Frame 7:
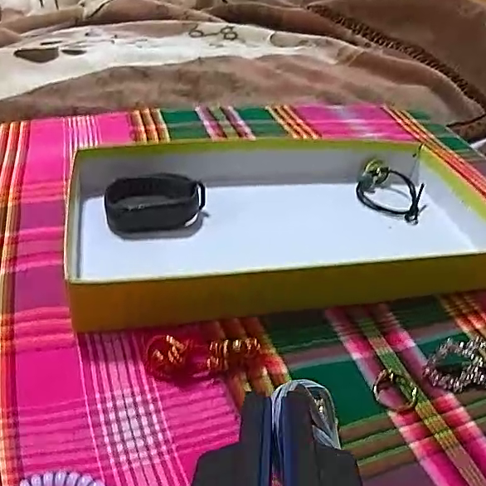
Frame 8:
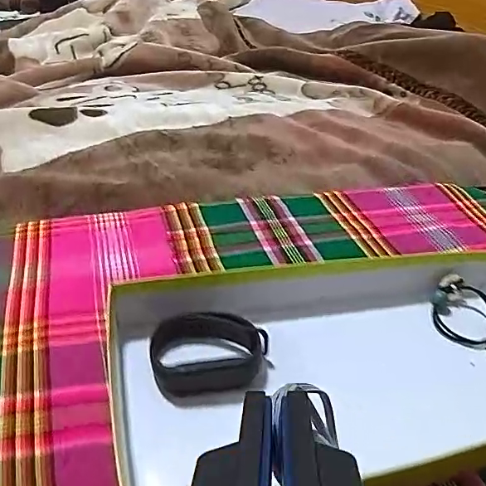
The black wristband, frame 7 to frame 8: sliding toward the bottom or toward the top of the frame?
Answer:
toward the bottom
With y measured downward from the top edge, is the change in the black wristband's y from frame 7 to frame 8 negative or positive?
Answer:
positive
